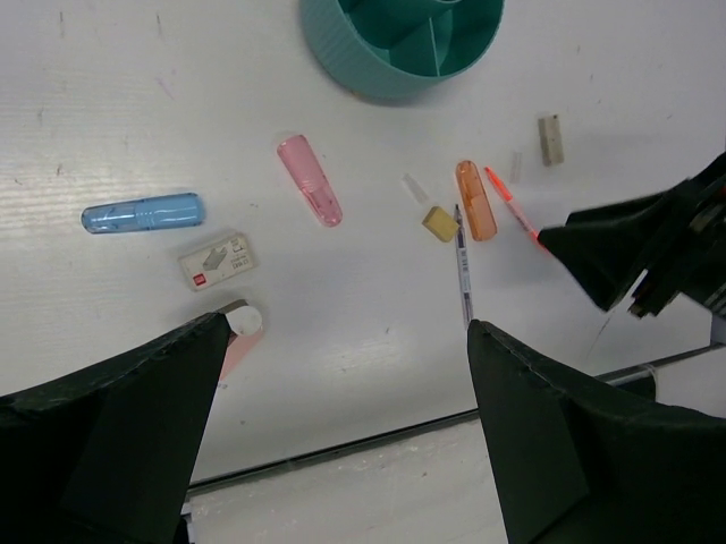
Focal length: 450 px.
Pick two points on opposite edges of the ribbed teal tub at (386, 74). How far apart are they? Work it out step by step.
Real size ~ 14.3 cm
Opposite edges: (310, 50), (487, 50)
Size in pixels = 487 - 310 = 177 px
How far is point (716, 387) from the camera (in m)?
0.683
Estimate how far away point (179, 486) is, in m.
0.114
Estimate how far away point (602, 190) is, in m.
0.543
